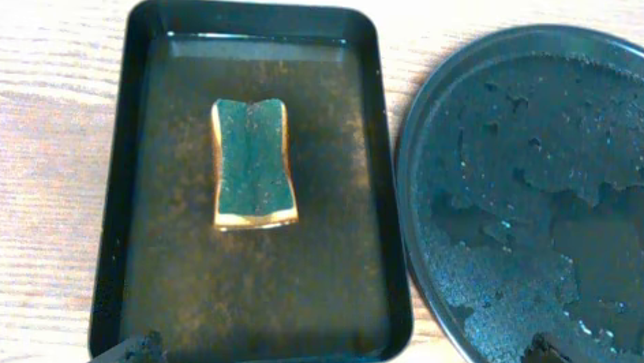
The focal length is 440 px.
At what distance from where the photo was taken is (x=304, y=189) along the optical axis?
33.2cm

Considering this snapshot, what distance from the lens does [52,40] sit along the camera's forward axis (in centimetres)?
36.2

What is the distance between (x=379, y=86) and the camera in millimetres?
336

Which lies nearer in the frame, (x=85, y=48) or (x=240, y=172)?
(x=240, y=172)

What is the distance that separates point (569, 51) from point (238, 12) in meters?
0.31

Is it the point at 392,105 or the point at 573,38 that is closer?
the point at 392,105

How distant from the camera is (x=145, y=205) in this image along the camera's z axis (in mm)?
314

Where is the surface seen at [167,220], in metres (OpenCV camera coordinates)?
(-0.106, 0.027, 0.311)

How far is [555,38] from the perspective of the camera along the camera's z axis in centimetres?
40.7

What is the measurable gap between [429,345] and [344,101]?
0.20 m

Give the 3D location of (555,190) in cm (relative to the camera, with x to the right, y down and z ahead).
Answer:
(19.6, 0.7, 35.9)

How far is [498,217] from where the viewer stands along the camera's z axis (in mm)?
343

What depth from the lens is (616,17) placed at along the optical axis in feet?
1.48

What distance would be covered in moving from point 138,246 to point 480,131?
28.1cm

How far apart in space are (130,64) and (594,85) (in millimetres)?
402

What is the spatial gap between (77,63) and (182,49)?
0.08 meters

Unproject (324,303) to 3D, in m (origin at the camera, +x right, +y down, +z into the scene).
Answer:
(0.002, 0.084, 0.300)

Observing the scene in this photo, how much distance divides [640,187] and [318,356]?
0.31 metres

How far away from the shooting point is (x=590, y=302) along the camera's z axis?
323mm

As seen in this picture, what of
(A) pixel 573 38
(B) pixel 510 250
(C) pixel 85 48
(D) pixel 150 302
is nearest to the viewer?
(D) pixel 150 302

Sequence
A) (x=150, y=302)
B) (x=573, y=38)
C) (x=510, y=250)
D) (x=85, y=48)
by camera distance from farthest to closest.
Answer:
1. (x=573, y=38)
2. (x=85, y=48)
3. (x=510, y=250)
4. (x=150, y=302)

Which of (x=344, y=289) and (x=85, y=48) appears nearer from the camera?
(x=344, y=289)

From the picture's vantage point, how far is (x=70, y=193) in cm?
31.6
